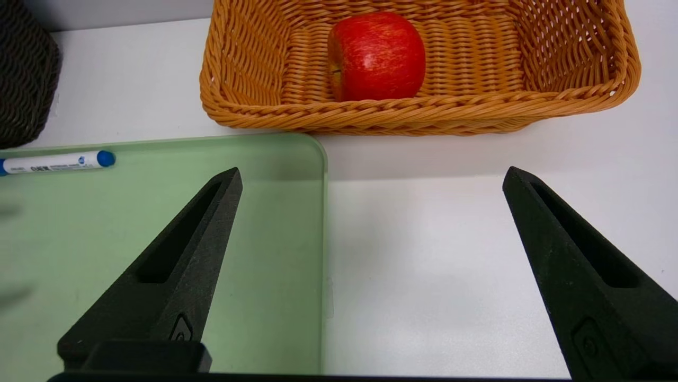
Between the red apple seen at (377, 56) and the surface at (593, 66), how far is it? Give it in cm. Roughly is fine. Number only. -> 15
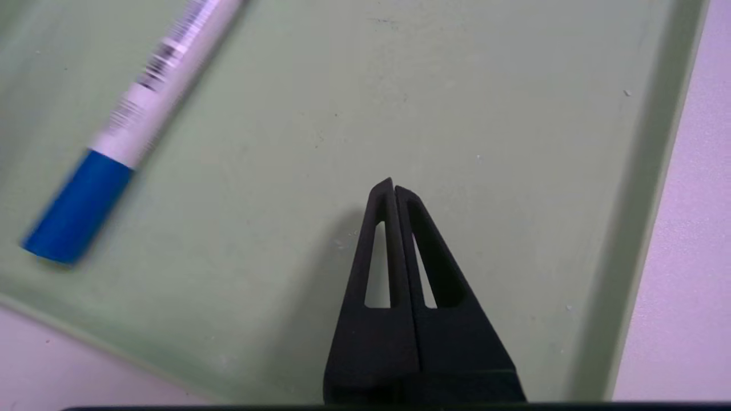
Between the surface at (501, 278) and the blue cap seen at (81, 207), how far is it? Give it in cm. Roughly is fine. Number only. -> 15
